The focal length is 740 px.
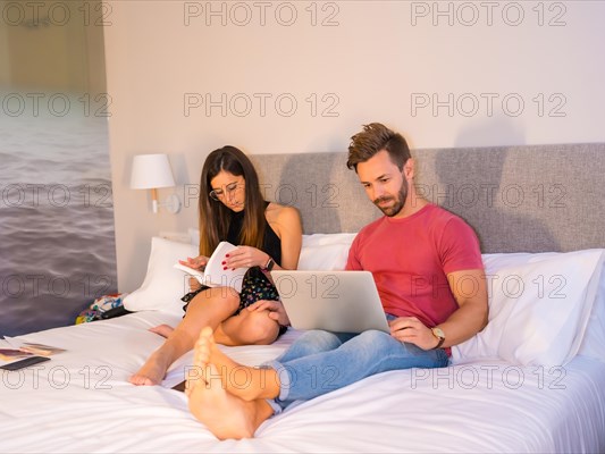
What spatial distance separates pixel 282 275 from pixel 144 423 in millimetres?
656

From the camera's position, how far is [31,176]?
3793mm

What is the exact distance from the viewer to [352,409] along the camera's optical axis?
1.79 m

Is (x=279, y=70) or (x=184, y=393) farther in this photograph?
(x=279, y=70)

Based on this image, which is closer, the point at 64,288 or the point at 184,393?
the point at 184,393

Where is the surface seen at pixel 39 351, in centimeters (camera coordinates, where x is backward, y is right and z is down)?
(-247, -88, 42)

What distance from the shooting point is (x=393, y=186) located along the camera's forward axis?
2429mm

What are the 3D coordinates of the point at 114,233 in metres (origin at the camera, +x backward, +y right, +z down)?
(-4.17, -1.07, 0.04)

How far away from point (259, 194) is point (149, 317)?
71 cm

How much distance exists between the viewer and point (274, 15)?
3384mm

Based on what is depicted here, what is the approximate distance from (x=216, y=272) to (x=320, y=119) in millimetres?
981

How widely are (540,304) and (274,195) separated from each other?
4.74 feet

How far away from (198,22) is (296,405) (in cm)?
234

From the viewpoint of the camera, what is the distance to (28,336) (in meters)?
2.77

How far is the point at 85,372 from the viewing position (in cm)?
222

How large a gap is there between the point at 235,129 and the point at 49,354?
4.96 ft

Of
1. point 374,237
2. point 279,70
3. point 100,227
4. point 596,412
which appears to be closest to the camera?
point 596,412

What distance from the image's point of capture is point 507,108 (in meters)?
2.75

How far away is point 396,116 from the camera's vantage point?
301 centimetres

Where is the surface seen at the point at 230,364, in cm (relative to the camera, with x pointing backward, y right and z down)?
(-179, -17, 33)

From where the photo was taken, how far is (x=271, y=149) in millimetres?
3423

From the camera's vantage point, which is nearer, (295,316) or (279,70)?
(295,316)

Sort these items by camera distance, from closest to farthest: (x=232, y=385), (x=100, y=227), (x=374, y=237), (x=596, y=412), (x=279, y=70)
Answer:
(x=232, y=385) → (x=596, y=412) → (x=374, y=237) → (x=279, y=70) → (x=100, y=227)
